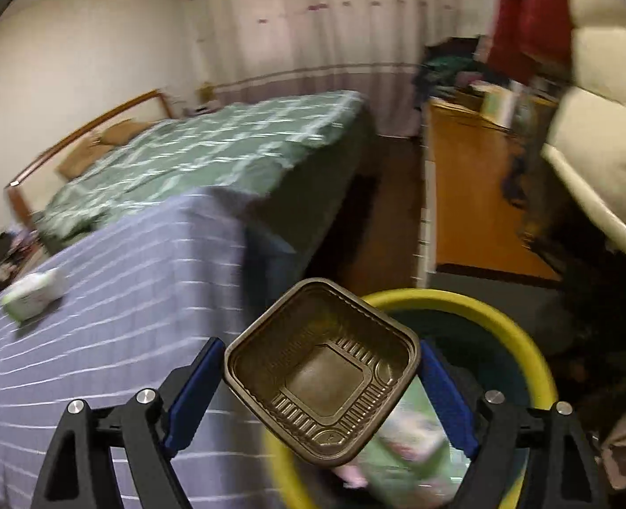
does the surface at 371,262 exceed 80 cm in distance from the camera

Yes

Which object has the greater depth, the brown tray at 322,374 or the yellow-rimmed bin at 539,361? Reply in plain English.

I think the yellow-rimmed bin.

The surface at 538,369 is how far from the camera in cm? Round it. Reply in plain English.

16 cm.

